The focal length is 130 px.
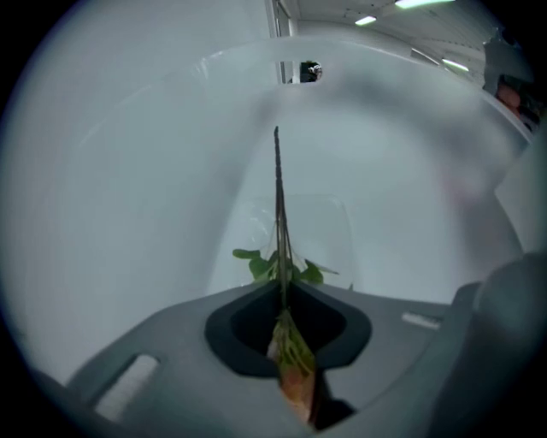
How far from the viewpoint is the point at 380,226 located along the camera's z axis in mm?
354

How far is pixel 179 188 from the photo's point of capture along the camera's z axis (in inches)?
11.79

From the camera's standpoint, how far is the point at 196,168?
0.344m

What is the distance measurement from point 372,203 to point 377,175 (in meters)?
0.113

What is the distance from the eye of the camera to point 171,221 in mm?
288

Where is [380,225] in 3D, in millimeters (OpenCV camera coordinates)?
(337, 23, 355)

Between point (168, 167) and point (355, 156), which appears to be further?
point (355, 156)

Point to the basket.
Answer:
(128, 171)

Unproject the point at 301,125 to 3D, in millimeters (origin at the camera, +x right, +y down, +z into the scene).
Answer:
(111, -437, 523)

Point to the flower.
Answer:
[279,215]

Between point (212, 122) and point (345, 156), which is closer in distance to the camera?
point (212, 122)

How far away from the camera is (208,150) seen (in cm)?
37.7

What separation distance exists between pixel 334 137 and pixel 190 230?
0.649 m

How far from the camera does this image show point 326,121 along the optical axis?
494 millimetres

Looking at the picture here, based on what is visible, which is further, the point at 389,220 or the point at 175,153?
the point at 389,220

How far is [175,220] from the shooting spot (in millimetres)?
300

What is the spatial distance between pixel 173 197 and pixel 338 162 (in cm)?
55.4

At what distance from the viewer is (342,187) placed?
0.422 m

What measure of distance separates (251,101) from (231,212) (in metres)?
0.547
